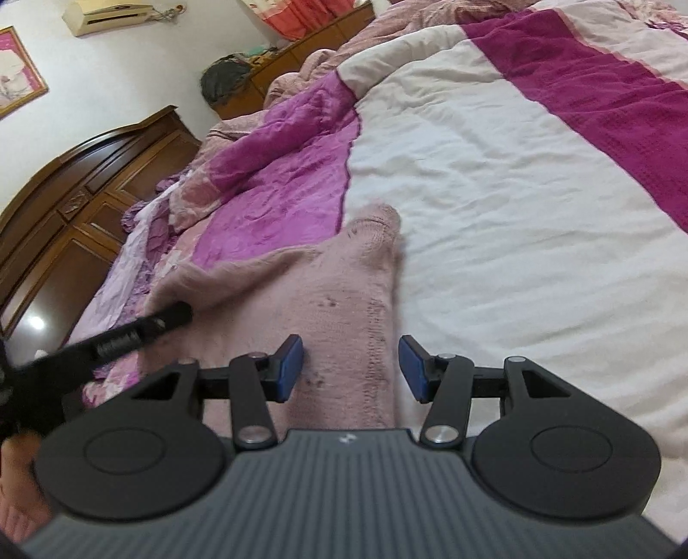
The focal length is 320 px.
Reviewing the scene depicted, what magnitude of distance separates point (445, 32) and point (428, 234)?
51.6 centimetres

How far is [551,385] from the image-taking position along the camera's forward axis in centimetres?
7.0

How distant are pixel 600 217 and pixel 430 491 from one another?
0.737 feet

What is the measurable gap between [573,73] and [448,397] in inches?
18.20

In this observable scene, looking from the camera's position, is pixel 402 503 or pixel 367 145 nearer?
pixel 402 503

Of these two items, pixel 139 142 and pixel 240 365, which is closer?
pixel 240 365

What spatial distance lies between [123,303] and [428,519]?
84.4 centimetres

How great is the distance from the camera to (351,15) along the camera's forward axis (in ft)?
5.598

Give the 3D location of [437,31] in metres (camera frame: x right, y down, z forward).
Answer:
(0.182, -0.480, 0.508)

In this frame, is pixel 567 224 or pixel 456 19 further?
pixel 456 19

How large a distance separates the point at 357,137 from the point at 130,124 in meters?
1.646

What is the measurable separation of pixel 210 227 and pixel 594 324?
2.422 feet

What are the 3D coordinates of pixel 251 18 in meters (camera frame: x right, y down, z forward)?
(-0.818, -2.062, 1.990)

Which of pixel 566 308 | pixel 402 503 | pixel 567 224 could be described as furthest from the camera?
pixel 567 224

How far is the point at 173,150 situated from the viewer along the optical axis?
1.587 metres

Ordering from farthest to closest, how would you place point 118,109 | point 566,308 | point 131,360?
point 118,109 → point 131,360 → point 566,308

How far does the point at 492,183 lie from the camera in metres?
0.265

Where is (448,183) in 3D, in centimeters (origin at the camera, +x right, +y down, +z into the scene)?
(9.8, -8.1, 30.0)

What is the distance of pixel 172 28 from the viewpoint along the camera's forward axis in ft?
6.360

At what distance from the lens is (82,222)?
1003 mm

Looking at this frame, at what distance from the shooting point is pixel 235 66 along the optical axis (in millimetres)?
2058

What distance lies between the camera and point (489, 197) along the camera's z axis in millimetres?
255

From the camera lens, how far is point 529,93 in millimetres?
335
